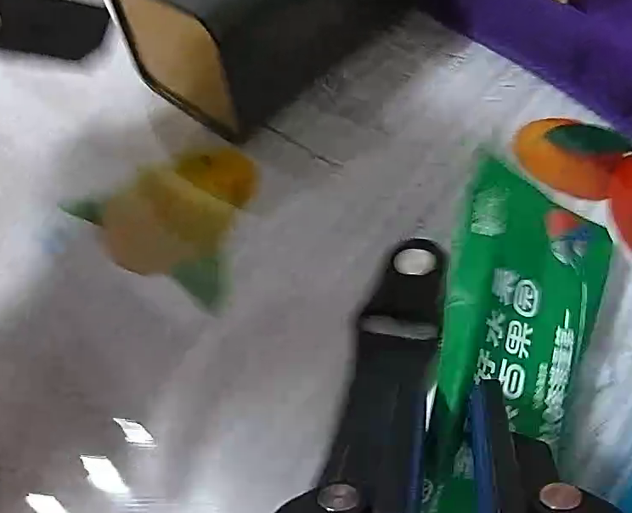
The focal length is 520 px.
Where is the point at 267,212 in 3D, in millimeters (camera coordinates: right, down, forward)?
(-18, -15, 186)

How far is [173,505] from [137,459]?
1.9 cm

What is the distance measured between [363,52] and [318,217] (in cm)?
9.0

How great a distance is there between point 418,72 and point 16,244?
7.33 inches

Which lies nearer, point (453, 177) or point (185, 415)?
point (185, 415)

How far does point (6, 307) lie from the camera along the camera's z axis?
180 millimetres

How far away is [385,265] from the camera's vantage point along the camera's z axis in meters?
0.170

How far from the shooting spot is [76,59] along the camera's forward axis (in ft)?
0.392

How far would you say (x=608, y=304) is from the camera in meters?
0.154

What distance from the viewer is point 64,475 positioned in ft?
0.480

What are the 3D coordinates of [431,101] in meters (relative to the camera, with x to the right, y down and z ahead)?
(0.045, -0.064, 0.205)

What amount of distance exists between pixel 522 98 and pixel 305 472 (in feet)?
0.551

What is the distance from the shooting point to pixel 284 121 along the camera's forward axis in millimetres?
207

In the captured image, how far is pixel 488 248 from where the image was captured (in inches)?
5.20

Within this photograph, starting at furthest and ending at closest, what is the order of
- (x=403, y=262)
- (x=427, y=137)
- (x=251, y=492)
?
(x=427, y=137) > (x=403, y=262) > (x=251, y=492)

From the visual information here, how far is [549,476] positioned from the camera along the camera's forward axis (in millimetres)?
79

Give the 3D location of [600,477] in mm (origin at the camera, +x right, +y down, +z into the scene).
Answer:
(80, 66, 127)

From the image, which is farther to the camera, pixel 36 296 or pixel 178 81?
pixel 178 81

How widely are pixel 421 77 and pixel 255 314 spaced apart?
123mm

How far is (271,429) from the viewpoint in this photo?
0.484 feet

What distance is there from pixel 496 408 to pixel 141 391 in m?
0.111

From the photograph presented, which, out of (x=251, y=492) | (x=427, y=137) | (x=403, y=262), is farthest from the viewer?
(x=427, y=137)

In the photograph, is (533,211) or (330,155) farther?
(330,155)
